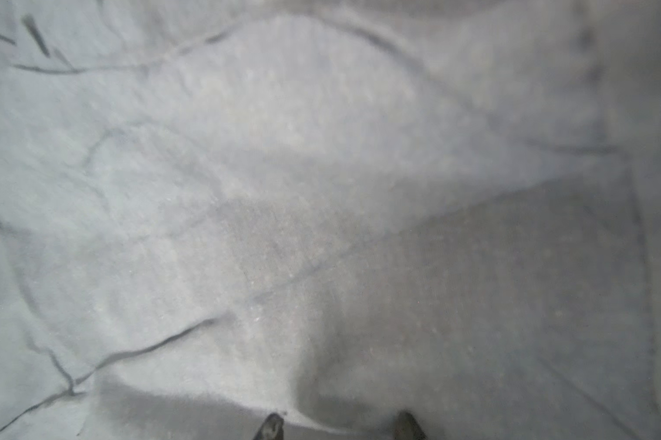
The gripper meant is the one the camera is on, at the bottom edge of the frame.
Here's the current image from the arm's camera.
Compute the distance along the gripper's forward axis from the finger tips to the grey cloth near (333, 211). 0.9 inches
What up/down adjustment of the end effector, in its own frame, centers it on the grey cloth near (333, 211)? 2.4 inches up
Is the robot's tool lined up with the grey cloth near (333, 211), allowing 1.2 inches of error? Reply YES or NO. NO
